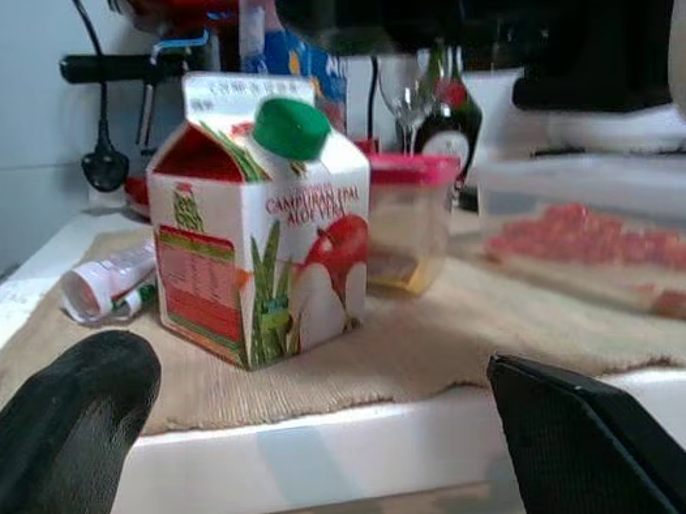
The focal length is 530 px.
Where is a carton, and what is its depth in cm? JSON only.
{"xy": [257, 234], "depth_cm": 18.9}
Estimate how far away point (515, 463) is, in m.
0.093
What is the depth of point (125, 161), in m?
0.544
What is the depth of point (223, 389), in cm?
19.3
